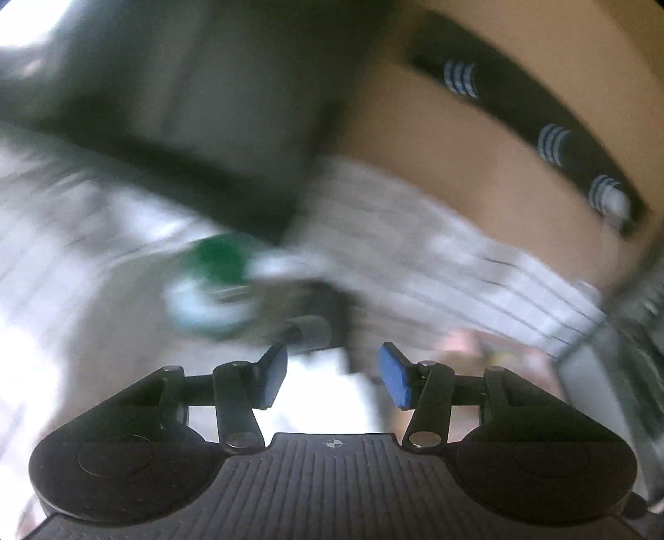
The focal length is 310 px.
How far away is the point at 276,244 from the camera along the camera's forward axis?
296 mm

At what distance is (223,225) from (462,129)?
31.4 cm

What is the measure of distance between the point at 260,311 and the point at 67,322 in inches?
8.40

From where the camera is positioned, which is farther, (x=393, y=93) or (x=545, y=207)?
(x=545, y=207)

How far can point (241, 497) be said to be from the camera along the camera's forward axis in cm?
4.5

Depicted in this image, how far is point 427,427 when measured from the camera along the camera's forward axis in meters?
0.065

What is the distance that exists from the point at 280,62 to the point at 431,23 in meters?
0.213

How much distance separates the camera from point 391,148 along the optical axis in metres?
0.372

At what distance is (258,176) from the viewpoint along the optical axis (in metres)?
0.265

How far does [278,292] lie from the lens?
37.1 cm

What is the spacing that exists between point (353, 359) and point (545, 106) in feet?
1.329

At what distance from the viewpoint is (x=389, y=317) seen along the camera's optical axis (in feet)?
1.391

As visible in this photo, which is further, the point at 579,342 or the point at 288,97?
the point at 579,342

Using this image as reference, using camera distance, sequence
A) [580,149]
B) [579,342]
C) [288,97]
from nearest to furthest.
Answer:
[288,97], [580,149], [579,342]

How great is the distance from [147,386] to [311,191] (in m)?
0.224

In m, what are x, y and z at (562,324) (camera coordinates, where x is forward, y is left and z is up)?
(0.453, -0.419, -0.084)

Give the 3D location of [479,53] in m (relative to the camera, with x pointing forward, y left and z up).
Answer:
(0.277, -0.180, 0.276)

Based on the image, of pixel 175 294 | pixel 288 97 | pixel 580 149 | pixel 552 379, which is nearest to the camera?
pixel 288 97

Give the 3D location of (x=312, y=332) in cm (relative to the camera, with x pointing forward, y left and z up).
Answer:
(29.8, 2.0, -5.1)

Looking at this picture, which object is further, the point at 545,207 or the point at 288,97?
the point at 545,207

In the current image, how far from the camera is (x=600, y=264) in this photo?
1.392 ft

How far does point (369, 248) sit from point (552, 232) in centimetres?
31.0

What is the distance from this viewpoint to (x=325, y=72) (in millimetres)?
216
